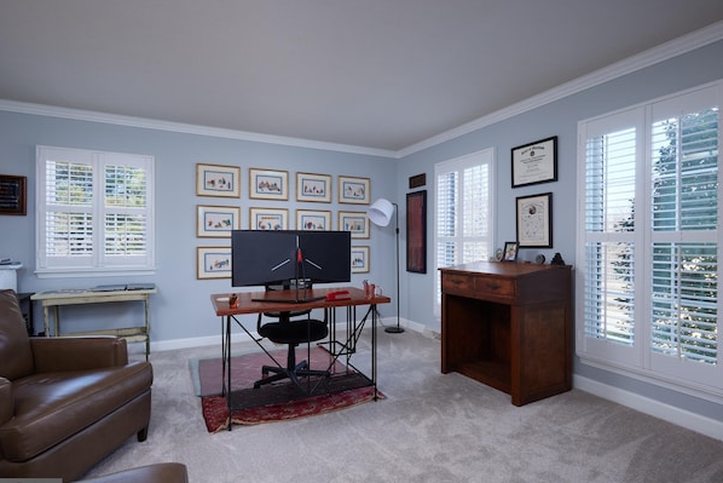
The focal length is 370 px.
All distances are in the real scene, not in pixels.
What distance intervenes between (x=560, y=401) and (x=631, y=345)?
2.17 ft

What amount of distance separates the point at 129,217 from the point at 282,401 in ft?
8.94

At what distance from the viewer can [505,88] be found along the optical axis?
327cm

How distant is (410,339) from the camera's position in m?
4.67

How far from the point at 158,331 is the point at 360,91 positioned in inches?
132

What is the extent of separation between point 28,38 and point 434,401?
377 centimetres

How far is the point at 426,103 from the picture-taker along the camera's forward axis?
364 cm

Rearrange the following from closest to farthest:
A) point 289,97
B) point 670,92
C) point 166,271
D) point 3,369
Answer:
point 3,369 < point 670,92 < point 289,97 < point 166,271

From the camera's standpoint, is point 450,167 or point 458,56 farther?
point 450,167

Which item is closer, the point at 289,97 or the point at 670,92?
the point at 670,92

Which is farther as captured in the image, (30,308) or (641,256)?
(30,308)

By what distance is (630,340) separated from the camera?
2701 mm

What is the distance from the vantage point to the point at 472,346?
3.66 metres

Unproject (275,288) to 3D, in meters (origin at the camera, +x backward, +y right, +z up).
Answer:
(-3.15, -0.73, -0.40)

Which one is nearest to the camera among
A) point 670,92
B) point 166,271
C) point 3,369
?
point 3,369

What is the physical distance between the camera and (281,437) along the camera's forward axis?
234 cm

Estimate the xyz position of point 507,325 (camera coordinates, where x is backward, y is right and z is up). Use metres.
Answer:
(-3.60, 1.42, -0.81)

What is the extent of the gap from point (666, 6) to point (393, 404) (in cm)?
303

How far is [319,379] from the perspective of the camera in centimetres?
320

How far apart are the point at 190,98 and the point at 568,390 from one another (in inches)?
165

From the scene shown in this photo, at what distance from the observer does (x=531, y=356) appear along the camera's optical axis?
282 centimetres

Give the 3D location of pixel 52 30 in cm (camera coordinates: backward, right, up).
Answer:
(-240, -195, 133)

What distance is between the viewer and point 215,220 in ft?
14.7
